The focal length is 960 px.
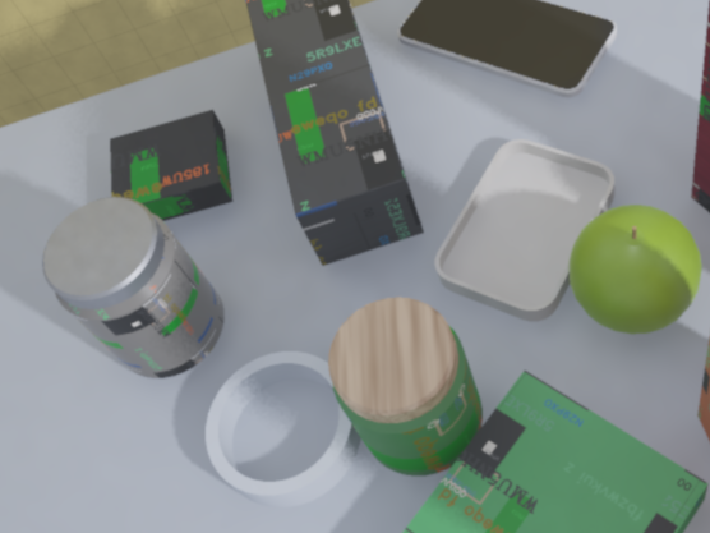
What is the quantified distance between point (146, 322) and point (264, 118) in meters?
0.23

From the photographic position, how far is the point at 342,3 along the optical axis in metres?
0.70

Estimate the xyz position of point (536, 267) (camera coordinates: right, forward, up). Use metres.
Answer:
(0.118, 0.619, -0.001)

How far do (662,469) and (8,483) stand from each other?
0.41 meters

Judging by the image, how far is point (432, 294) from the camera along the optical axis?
63.2 centimetres

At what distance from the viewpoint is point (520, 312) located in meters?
0.60

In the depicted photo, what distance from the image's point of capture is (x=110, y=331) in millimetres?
587

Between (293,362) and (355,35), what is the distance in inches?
9.39

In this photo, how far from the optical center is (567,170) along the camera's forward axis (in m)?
0.65

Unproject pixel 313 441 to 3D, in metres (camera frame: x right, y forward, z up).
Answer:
(-0.025, 0.600, -0.108)

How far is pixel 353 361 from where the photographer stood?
0.51m

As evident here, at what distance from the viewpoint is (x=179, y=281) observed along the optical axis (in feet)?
1.94

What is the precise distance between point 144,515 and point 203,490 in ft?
0.13

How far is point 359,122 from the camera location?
63.7cm

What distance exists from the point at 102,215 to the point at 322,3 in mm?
236

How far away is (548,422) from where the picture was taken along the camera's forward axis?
539 mm

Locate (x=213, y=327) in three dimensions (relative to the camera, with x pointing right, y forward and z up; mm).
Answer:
(-92, 639, -40)
